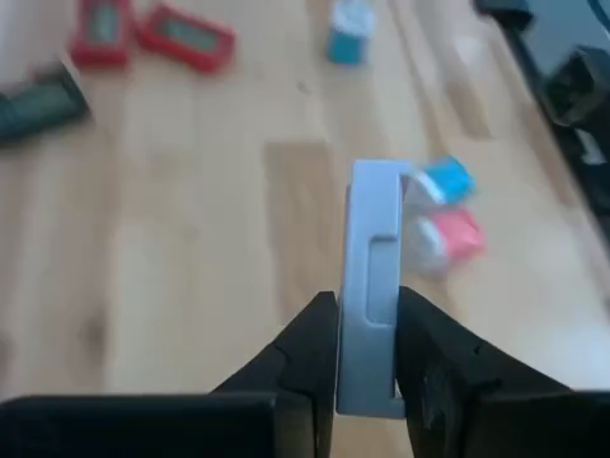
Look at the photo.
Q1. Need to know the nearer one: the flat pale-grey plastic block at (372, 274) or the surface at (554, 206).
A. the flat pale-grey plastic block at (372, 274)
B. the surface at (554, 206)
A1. A

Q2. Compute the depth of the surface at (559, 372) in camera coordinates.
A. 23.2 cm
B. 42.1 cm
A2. A

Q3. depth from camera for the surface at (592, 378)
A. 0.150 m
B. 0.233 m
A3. B

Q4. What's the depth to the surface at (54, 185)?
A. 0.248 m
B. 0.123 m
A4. A

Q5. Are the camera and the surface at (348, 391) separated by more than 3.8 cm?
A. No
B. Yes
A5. B

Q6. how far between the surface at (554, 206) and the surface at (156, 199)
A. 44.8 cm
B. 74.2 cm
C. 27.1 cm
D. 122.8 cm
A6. C

